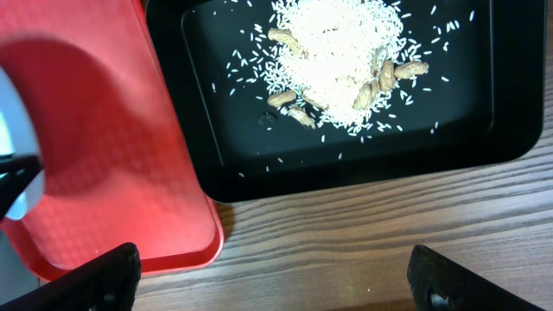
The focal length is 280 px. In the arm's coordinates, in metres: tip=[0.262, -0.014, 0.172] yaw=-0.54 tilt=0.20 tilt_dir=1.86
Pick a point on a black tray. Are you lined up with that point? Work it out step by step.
Black tray: at (485, 106)
Where the gripper would land: (302, 137)
Error right in the picture ~ 0.150 m
Error up in the picture ~ 0.033 m
Picture right, in the arm's axes = (cos(yaw), sin(yaw)) = (cos(-0.54), sin(-0.54)) = (0.858, -0.514)
Picture up, in the arm's axes = (-sin(yaw), cos(yaw)) = (0.514, 0.858)
Move = error right * picture right + error up * picture up = 0.150 * (0.858, -0.514) + 0.033 * (0.514, 0.858) = (0.146, -0.049) m
Goal = tip + move = (0.262, -0.014) + (0.146, -0.049) = (0.408, -0.063) m
Length of the move = sqrt(0.146**2 + (-0.049)**2) = 0.154 m
Lined up (within 0.02 m)? 0.154 >= 0.02, so no
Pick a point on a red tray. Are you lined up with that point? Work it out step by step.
Red tray: at (125, 197)
Where the gripper would land: (302, 137)
Error right in the picture ~ -0.201 m
Error up in the picture ~ -0.082 m
Picture right, in the arm's axes = (cos(yaw), sin(yaw)) = (cos(-0.54), sin(-0.54)) = (0.858, -0.514)
Picture up, in the arm's axes = (-sin(yaw), cos(yaw)) = (0.514, 0.858)
Move = error right * picture right + error up * picture up = -0.201 * (0.858, -0.514) + (-0.082) * (0.514, 0.858) = (-0.215, 0.033) m
Goal = tip + move = (0.262, -0.014) + (-0.215, 0.033) = (0.047, 0.019) m
Length of the move = sqrt((-0.215)**2 + 0.033**2) = 0.218 m
Lined up (within 0.02 m)? 0.218 >= 0.02, so no
